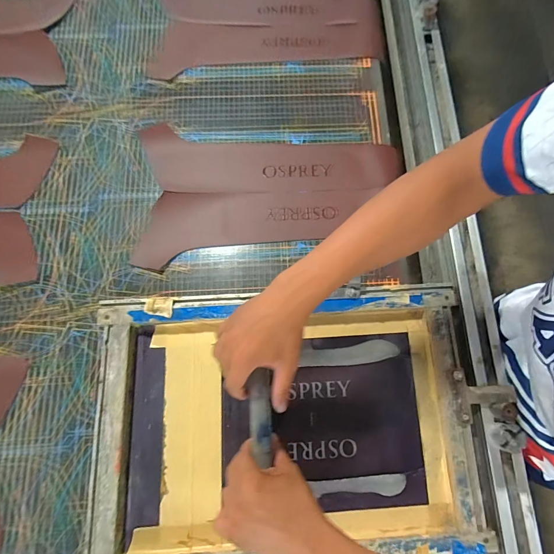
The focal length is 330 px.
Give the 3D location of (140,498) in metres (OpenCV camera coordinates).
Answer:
(-0.194, 0.321, 0.471)

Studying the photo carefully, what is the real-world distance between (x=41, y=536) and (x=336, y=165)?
0.736m

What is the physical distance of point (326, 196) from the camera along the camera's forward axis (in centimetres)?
59.5

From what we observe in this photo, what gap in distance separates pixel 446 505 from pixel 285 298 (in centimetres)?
39.6

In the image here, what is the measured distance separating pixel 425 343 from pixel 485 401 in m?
0.117

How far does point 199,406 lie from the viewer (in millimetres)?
505

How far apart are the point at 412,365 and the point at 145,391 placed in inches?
16.58

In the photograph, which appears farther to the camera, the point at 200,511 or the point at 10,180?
the point at 10,180

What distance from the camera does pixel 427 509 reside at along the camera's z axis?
0.433m

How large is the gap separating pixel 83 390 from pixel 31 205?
34.3 cm

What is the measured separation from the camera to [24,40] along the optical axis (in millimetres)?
741

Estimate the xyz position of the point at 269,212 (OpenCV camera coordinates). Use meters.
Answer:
(-0.009, -0.112, 0.589)

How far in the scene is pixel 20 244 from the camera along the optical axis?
0.604 meters

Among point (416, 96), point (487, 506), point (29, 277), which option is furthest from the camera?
point (416, 96)

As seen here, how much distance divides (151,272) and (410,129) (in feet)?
1.822

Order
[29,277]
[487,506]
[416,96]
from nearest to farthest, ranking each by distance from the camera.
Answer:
[487,506], [29,277], [416,96]

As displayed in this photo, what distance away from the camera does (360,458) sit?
462mm

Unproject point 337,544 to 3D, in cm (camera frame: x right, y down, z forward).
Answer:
(5.8, 25.1, 28.6)

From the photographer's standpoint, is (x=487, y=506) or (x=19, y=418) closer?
(x=487, y=506)

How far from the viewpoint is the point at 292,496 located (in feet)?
1.030

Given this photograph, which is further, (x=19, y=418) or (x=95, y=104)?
(x=95, y=104)

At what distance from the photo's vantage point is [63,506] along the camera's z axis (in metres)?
0.479

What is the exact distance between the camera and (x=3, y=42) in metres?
0.747
